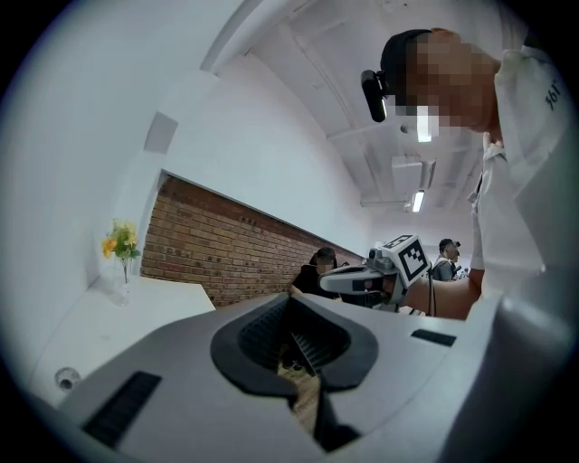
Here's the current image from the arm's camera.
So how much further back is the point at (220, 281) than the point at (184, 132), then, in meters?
0.42

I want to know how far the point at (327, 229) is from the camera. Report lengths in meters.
2.07

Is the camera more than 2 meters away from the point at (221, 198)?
no

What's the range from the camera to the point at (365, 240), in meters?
3.86

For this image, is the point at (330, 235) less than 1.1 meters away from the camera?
no

